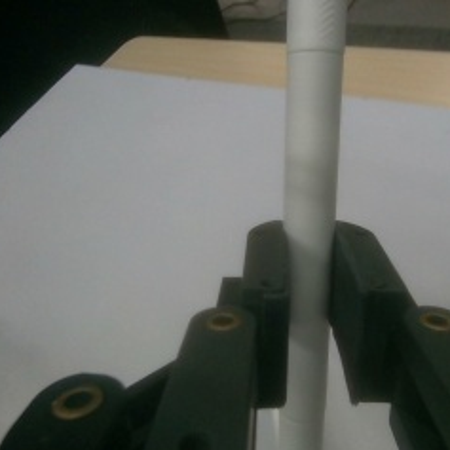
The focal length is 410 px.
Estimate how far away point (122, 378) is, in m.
0.260
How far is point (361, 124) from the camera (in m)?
0.329
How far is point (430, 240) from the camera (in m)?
0.256
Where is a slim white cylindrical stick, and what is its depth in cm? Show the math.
Location: (312, 190)
Endpoints: (284, 227), (333, 228)
Size in the image = √((333 - 284)² + (228 - 227)²) = 49 px
True size ≈ 1.1 cm
Distance = focal length × true size / size in the image = 410 × 1.1 / 49 = 9.2 cm
